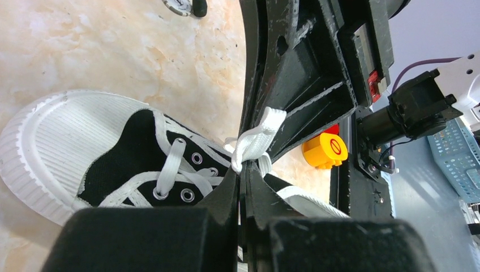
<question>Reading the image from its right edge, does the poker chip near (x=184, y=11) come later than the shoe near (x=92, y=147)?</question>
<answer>no</answer>
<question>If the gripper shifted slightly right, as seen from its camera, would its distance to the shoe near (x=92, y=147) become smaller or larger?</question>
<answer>larger</answer>
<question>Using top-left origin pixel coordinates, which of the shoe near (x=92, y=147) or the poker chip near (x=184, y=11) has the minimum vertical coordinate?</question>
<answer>the poker chip</answer>
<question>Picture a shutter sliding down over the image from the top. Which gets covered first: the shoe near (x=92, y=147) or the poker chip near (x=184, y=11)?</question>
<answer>the poker chip</answer>
